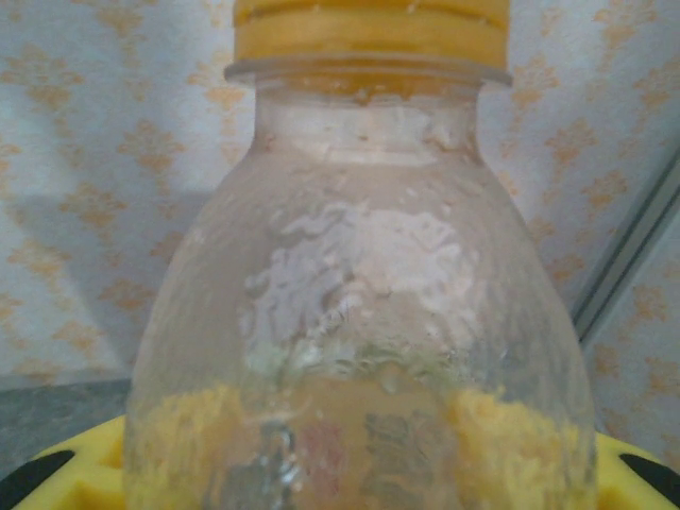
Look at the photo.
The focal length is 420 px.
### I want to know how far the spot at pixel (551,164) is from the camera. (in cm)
About 46.1 centimeters.

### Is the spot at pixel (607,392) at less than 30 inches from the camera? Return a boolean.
True

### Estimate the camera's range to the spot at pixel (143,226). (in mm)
435 millimeters or so.

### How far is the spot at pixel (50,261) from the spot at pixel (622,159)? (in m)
Roughly 0.645 meters.

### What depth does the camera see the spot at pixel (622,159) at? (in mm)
It's about 470 millimeters away.

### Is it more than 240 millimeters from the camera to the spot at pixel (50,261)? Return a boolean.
True

